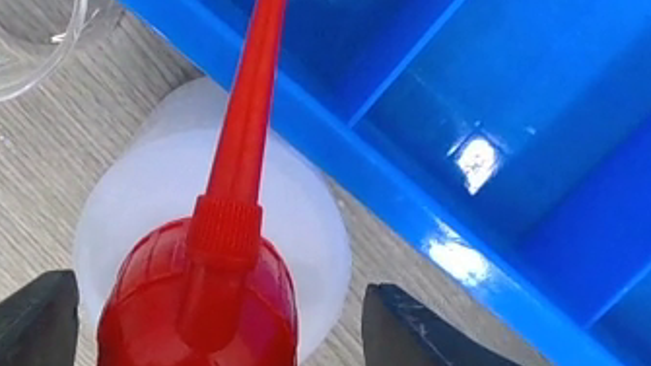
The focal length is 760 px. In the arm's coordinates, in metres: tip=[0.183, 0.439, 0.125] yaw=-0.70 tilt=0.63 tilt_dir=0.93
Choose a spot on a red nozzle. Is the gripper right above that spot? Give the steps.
Red nozzle: pixel (193, 341)
Where the gripper would land: (216, 297)
Gap right in the picture ≈ -0.001 m
Gap up in the picture ≈ 0.007 m, ignoring height (the point only appears below the landing spot because of the viewpoint)
Picture right, in the arm's axes = (cos(yaw), sin(yaw)) = (cos(-0.70), sin(-0.70)) = (0.765, -0.644)
Picture up, in the arm's axes = (-sin(yaw), cos(yaw)) = (0.644, 0.765)
Move = gap right × picture right + gap up × picture up = -0.001 × (0.765, -0.644) + 0.007 × (0.644, 0.765) = (0.004, 0.006) m
Goal = tip + move = (0.183, 0.439) + (0.004, 0.006) = (0.187, 0.445) m
Length of the move = √(0.004² + 0.006²) = 0.007 m
Lined up (within 0.02 m)? 0.007 < 0.02, so yes
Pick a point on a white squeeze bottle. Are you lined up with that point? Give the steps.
White squeeze bottle: pixel (135, 224)
Where the gripper would land: (216, 297)
Gap right in the picture ≈ -0.016 m
Gap up in the picture ≈ 0.014 m
Picture right, in the arm's axes = (cos(yaw), sin(yaw)) = (cos(-0.70), sin(-0.70)) = (0.765, -0.644)
Picture up, in the arm's axes = (-sin(yaw), cos(yaw)) = (0.644, 0.765)
Move = gap right × picture right + gap up × picture up = -0.016 × (0.765, -0.644) + 0.014 × (0.644, 0.765) = (-0.003, 0.021) m
Goal = tip + move = (0.183, 0.439) + (-0.003, 0.021) = (0.180, 0.460) m
Length of the move = √((-0.003)² + 0.021²) = 0.021 m
Lined up (within 0.02 m)? 0.021 ≥ 0.02, so no
